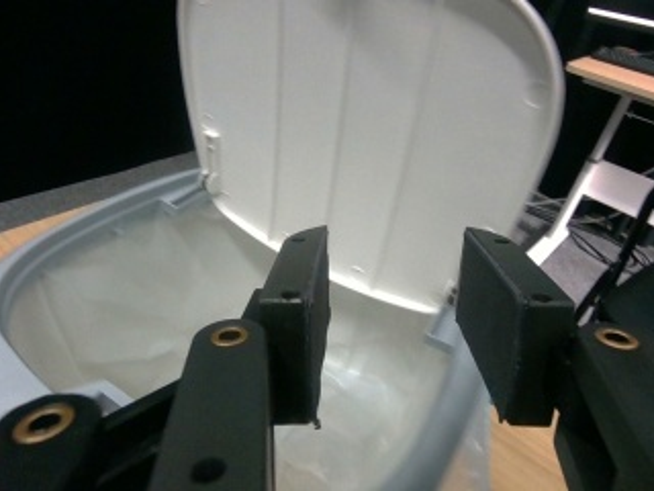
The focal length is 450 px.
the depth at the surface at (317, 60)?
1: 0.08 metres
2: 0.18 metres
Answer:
2
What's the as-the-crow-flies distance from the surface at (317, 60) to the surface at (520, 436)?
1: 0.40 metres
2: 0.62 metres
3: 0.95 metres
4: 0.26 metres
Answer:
1
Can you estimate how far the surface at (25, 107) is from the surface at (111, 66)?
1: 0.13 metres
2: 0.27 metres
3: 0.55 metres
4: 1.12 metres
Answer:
2
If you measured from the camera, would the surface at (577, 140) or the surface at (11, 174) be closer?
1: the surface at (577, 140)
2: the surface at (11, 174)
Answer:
2
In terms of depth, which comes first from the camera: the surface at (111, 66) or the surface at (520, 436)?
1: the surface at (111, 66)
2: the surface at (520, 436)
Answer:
2
